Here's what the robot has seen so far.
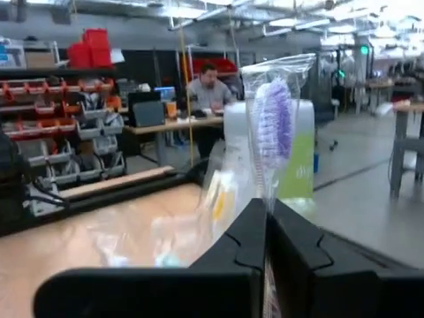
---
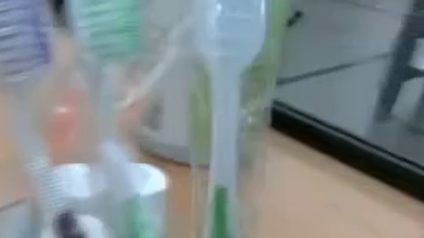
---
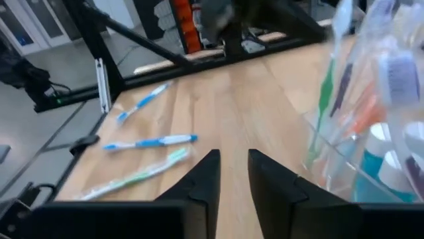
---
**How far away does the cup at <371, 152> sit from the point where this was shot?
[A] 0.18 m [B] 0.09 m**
A

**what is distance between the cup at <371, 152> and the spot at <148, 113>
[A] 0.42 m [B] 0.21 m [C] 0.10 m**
A

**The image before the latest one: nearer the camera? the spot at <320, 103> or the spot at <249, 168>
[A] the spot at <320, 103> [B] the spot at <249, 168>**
B

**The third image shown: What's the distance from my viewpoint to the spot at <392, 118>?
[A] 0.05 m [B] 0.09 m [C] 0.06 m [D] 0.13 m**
D

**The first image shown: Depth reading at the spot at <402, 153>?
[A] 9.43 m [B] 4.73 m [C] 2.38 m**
C

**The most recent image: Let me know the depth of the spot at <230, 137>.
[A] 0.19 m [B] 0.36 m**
B

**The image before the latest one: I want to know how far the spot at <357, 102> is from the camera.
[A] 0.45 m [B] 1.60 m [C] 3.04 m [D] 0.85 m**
C

